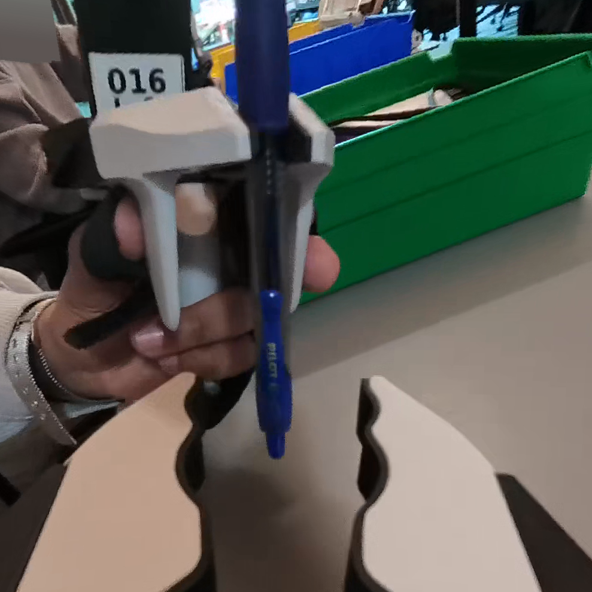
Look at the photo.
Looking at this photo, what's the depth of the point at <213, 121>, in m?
Roughly 0.110 meters
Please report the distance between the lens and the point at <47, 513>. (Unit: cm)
Roughly 7.5 centimeters
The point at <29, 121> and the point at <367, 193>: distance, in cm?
Roughly 75.6 centimeters
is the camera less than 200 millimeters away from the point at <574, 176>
Nope
